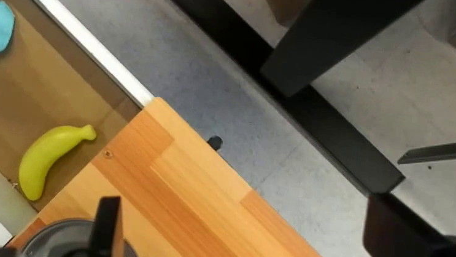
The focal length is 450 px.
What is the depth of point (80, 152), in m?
0.466
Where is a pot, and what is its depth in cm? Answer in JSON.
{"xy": [55, 238], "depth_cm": 34.8}
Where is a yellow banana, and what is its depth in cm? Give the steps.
Position in the image: (46, 156)
Opposite edges: (20, 188), (78, 126)
Size in the image = √((78 − 20)² + (188 − 126)²) = 85 px
True size ≈ 8.4 cm
Depth = focal length × true size / size in the image = 450 × 8.4 / 85 = 44.5 cm
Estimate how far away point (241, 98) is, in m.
1.014
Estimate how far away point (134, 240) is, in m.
0.354
